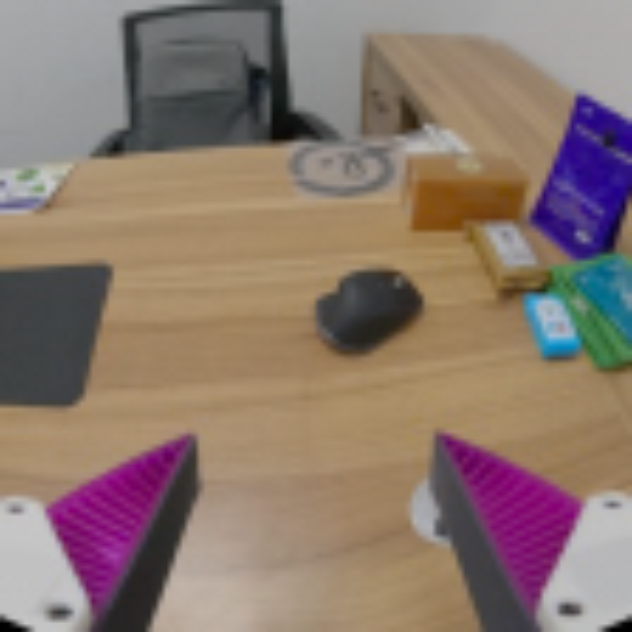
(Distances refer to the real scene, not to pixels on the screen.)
[INFO] Euclidean the spot at (25,98)–the spot at (155,318): 171.6 cm
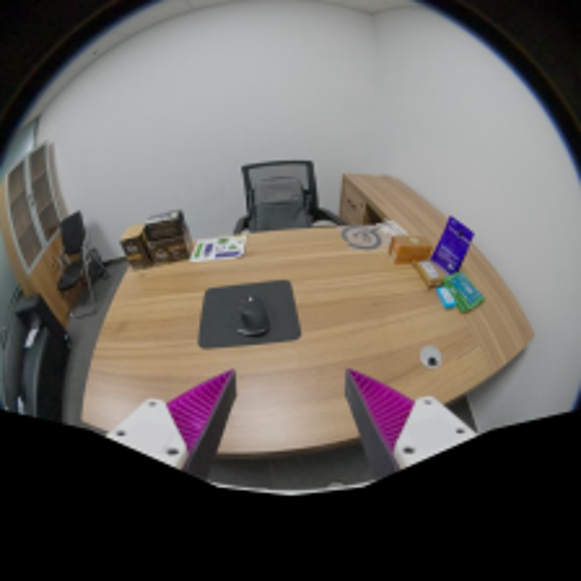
[INFO] Euclidean the spot at (395,188)–the spot at (289,242): 100.6 cm
